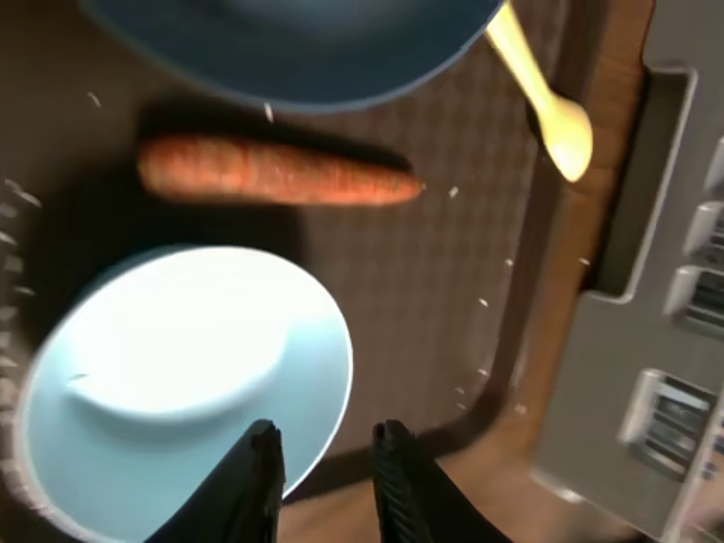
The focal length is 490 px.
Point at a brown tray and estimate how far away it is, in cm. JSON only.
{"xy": [52, 98], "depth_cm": 16.5}
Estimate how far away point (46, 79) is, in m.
0.162
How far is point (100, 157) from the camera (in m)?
0.177
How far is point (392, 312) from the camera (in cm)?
26.8
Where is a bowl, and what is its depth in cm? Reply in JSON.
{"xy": [199, 347], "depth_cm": 21.6}
